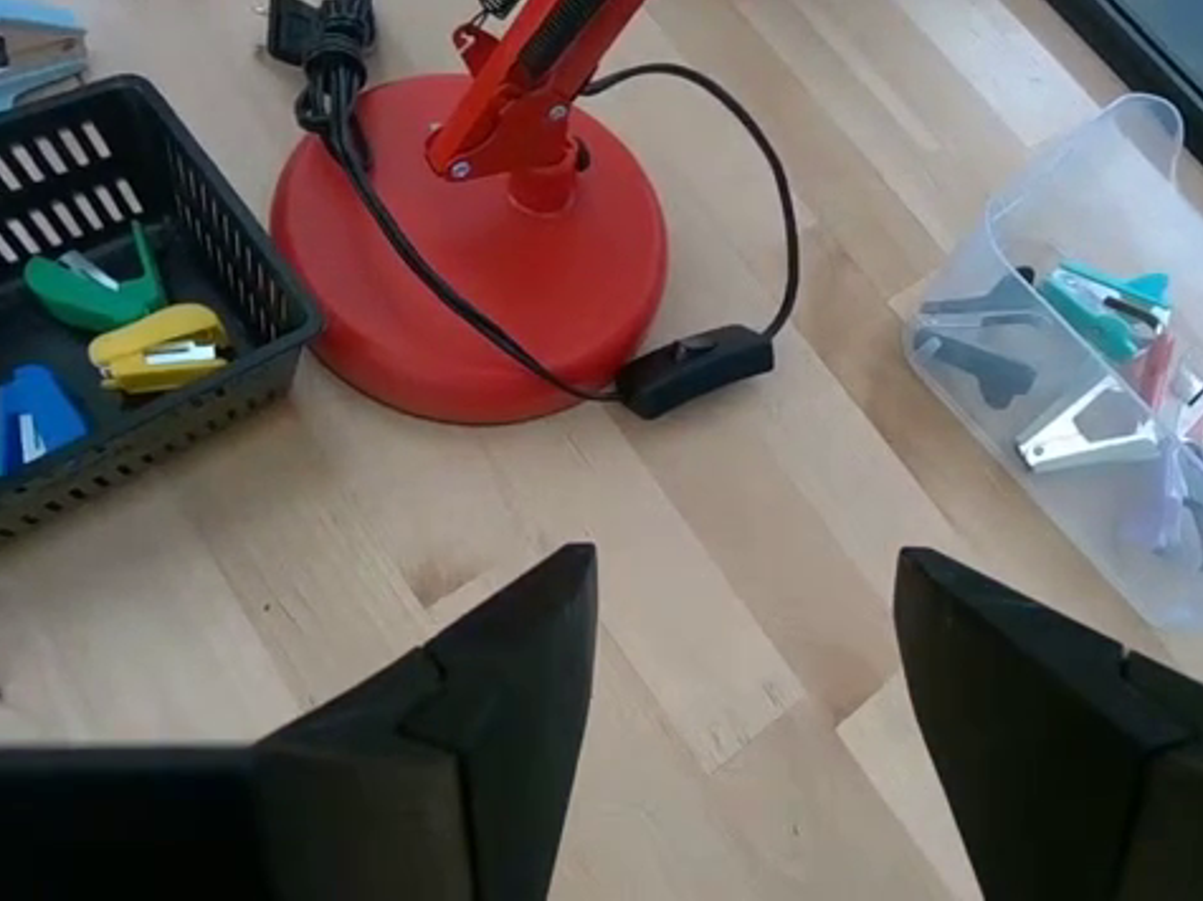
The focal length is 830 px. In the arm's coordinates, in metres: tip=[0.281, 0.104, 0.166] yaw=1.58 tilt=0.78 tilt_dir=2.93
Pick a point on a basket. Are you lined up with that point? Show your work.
Basket: at (251, 310)
Going straight down, the gripper lands at: (596, 708)
Gap right in the picture ≈ -0.126 m
Gap up in the picture ≈ 0.126 m
Picture right, in the arm's axes = (cos(yaw), sin(yaw)) = (cos(1.58), sin(1.58)) = (-0.009, 1.000)
Picture up, in the arm's axes = (-sin(yaw), cos(yaw)) = (-1.000, -0.009)
Move = gap right · picture right + gap up · picture up = -0.126 · (-0.009, 1.000) + 0.126 · (-1.000, -0.009) = (-0.125, -0.127) m
Target = tip + move = (0.281, 0.104) + (-0.125, -0.127) = (0.156, -0.023) m
Length of the move = √((-0.125)² + (-0.127)²) = 0.178 m
Lined up (within 0.02 m)? 0.178 ≥ 0.02, so no
